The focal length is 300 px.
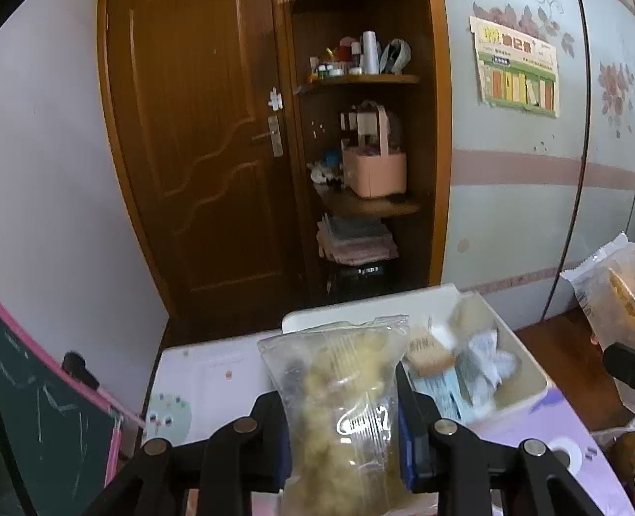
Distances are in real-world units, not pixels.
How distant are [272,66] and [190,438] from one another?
1357 mm

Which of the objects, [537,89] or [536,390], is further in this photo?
[537,89]

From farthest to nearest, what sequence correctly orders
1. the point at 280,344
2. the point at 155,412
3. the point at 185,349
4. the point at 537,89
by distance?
the point at 537,89
the point at 185,349
the point at 155,412
the point at 280,344

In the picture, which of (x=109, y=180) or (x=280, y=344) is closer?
(x=280, y=344)

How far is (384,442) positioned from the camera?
3.52 inches

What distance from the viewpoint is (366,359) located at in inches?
4.46

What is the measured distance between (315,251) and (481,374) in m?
1.264

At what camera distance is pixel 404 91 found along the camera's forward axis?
83.9 centimetres

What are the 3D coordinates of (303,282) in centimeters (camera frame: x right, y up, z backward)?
(-7.7, -13.1, -165.6)

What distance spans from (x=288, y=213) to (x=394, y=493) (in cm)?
143.7

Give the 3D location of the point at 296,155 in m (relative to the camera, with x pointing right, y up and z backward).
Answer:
(-0.102, 0.475, -1.332)

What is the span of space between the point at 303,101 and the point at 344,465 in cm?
137.6

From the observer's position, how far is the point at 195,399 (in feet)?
1.378

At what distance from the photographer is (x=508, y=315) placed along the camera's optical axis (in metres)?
1.191

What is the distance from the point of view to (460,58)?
0.654m

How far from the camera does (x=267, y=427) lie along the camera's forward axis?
80 millimetres

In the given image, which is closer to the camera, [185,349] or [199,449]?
[199,449]

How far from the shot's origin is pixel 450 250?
96.1cm

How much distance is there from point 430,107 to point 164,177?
1173 mm

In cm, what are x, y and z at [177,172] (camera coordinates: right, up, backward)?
(-66.4, 41.9, -128.2)

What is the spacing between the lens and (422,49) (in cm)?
67.2

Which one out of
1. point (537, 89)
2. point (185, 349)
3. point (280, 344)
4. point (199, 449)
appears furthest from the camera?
point (537, 89)

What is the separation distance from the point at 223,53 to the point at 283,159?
0.603 meters
